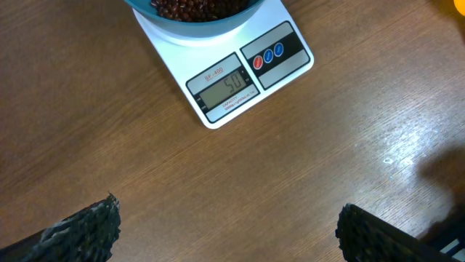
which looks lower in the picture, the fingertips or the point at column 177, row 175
the fingertips

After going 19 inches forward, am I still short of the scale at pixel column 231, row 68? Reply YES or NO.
NO

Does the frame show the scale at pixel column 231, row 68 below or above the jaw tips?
above

